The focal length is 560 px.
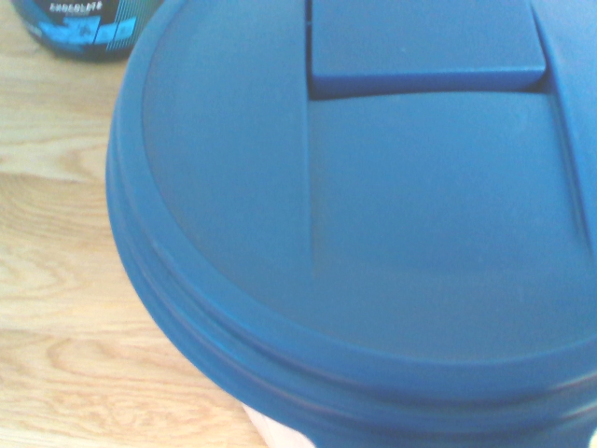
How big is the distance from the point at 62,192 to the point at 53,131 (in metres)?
0.045

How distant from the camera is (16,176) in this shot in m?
0.327

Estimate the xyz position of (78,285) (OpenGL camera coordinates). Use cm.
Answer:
(-11.5, -3.5, -29.7)

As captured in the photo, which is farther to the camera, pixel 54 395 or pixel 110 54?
pixel 110 54

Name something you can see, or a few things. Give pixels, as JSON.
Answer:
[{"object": "blue lid", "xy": [373, 243]}]

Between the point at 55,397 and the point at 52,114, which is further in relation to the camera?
the point at 52,114

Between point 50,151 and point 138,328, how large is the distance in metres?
0.125

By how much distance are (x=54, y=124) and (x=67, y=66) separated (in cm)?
4.6

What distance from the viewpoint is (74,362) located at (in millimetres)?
278

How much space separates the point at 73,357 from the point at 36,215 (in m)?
0.086

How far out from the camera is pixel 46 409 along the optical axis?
0.875 ft

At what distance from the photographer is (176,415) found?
0.266m

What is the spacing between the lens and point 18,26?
38.0cm

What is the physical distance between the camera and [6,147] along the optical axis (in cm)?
33.6

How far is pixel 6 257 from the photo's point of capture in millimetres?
303

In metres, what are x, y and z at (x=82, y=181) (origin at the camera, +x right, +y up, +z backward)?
(-0.125, 0.021, -0.327)

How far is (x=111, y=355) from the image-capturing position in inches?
11.00
